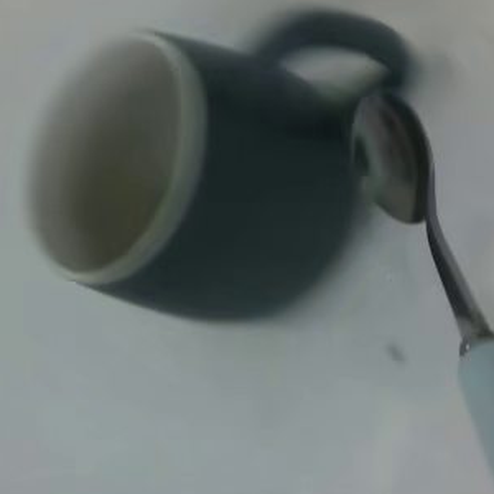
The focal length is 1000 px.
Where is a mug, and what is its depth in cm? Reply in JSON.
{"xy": [193, 191], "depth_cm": 28.0}
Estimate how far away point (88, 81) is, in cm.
32.0
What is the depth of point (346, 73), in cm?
34.7
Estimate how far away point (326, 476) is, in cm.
33.8
